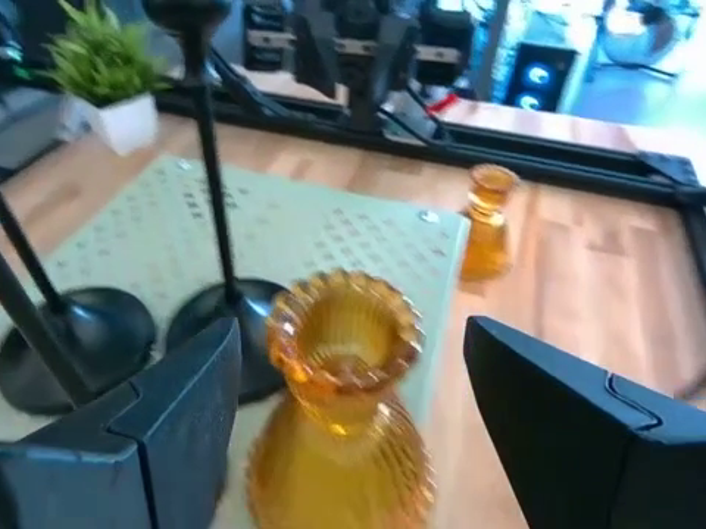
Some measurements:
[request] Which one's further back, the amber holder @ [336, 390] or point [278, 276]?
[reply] I'd go with point [278, 276].
